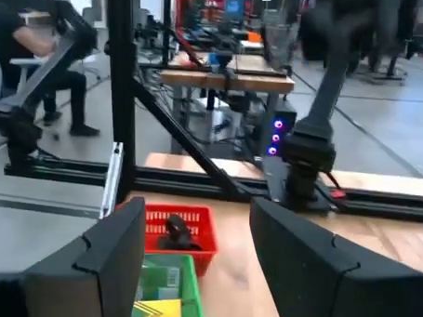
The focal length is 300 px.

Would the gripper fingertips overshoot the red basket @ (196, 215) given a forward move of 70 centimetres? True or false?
True.
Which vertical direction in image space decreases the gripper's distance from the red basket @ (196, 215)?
Down.
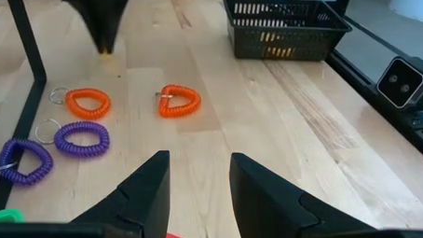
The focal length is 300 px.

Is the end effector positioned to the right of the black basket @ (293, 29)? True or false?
False.
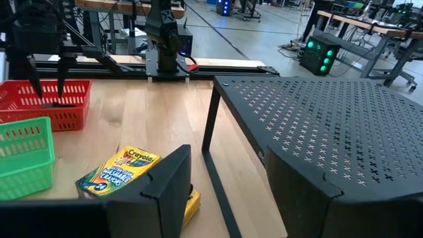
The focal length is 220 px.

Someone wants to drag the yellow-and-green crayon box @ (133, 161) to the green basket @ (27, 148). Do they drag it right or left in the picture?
Left.
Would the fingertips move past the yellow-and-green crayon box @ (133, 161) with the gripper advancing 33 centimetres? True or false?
True.
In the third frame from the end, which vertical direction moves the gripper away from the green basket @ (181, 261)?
Up.
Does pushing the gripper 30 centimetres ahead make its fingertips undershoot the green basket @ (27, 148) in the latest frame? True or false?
False.
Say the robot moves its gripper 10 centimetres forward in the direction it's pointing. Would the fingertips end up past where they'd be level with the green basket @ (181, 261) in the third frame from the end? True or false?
False.
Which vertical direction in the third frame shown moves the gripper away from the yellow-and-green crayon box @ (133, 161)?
Up.
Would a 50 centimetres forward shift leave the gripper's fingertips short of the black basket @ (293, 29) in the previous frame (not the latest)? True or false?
False.
